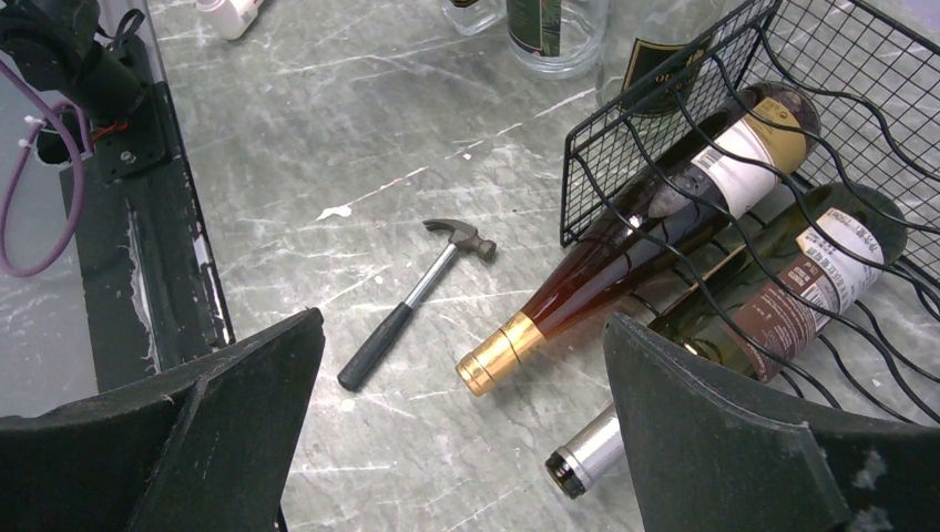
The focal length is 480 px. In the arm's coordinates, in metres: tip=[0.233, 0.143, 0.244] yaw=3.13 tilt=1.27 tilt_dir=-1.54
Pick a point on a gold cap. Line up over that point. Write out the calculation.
Gold cap: pixel (517, 338)
Where the gripper would land: (506, 408)
Error right in the image ≈ 0.011 m
Error up in the image ≈ 0.040 m
Image right, in the arm's axes = (cos(yaw), sin(yaw)) = (cos(3.13), sin(3.13)) = (-1.000, 0.012)
Image up, in the arm's axes = (-sin(yaw), cos(yaw)) = (-0.012, -1.000)
Move = error right × image right + error up × image up = 0.011 × (-1.000, 0.012) + 0.040 × (-0.012, -1.000) = (-0.011, -0.040) m
New position = tip + move = (0.233, 0.143) + (-0.011, -0.040) = (0.222, 0.103) m
Distance to move = √((-0.011)² + (-0.040)²) = 0.041 m
Lined up before moving (within 0.02 m)? 0.041 ≥ 0.02, so no
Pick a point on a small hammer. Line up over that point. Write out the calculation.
Small hammer: pixel (465, 241)
Where the gripper would land: (506, 408)
Error right in the image ≈ -0.033 m
Error up in the image ≈ 0.135 m
Image right, in the arm's axes = (cos(yaw), sin(yaw)) = (cos(3.13), sin(3.13)) = (-1.000, 0.012)
Image up, in the arm's axes = (-sin(yaw), cos(yaw)) = (-0.012, -1.000)
Move = error right × image right + error up × image up = -0.033 × (-1.000, 0.012) + 0.135 × (-0.012, -1.000) = (0.031, -0.135) m
New position = tip + move = (0.233, 0.143) + (0.031, -0.135) = (0.264, 0.008) m
Distance to move = √(0.031² + (-0.135)²) = 0.139 m
Lined up before moving (within 0.02 m)? 0.139 ≥ 0.02, so no
